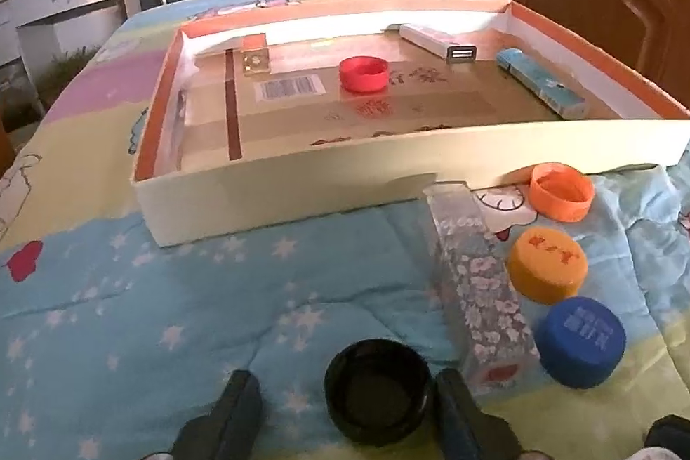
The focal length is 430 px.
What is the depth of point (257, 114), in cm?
22.5
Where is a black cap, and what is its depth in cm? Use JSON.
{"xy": [377, 381], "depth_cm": 12.1}
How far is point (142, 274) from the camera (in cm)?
15.4
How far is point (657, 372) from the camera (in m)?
0.121
